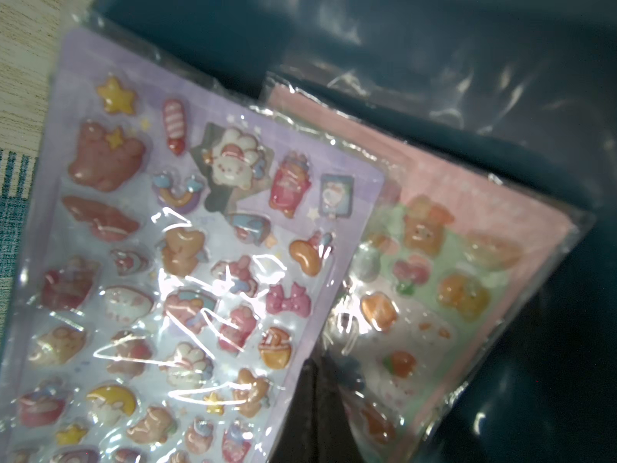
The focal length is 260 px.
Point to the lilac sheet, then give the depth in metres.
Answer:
(190, 261), 0.094 metres

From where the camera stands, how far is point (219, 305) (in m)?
0.097

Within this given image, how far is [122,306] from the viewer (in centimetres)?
9.7

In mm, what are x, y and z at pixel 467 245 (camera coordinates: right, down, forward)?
(49, 4, 78)

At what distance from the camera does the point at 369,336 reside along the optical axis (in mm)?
90

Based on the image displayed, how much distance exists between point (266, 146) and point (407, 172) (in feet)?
0.145

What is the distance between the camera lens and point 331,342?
94mm

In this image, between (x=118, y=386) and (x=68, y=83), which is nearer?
(x=68, y=83)

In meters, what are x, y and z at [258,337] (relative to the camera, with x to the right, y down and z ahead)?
(-0.019, 0.037, 0.098)

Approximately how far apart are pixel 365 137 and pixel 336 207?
0.022 meters

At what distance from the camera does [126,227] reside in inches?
3.57

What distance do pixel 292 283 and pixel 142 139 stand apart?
64mm

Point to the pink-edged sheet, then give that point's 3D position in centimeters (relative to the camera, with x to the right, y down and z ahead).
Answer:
(470, 248), at (5.0, 0.5, 7.8)

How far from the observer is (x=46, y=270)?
90 millimetres

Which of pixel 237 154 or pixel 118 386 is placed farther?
pixel 118 386

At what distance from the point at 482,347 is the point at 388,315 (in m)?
0.032

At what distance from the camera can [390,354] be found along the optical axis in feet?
0.296

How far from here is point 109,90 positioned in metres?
0.078
